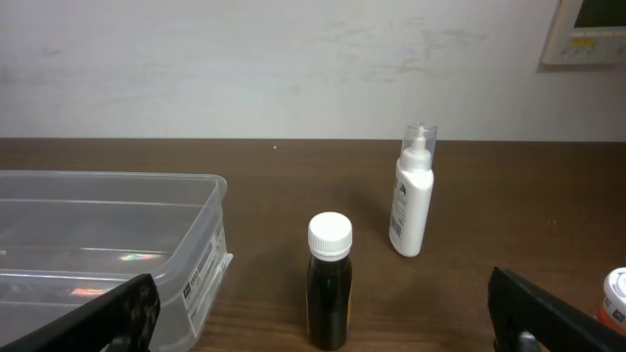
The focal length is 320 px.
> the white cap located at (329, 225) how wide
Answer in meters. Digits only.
0.03
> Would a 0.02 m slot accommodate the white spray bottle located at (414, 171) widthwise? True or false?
false
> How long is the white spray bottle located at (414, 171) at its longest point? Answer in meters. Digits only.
0.14
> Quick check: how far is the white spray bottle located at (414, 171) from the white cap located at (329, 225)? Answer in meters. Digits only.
0.12
